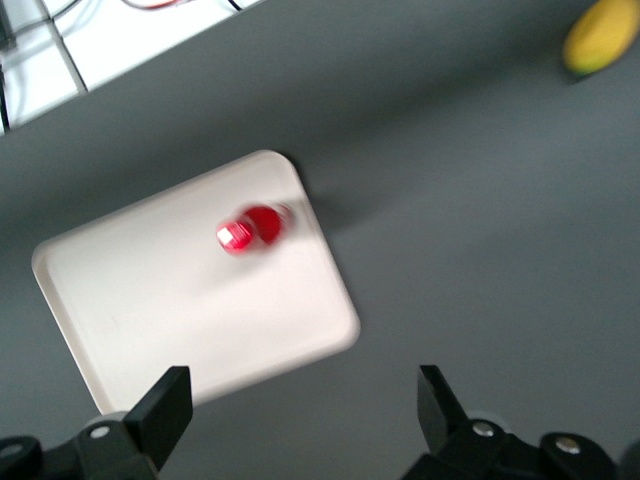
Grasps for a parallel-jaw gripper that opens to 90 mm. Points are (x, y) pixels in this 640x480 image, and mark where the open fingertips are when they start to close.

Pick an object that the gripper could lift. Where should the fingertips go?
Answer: [[226, 209], [269, 253]]

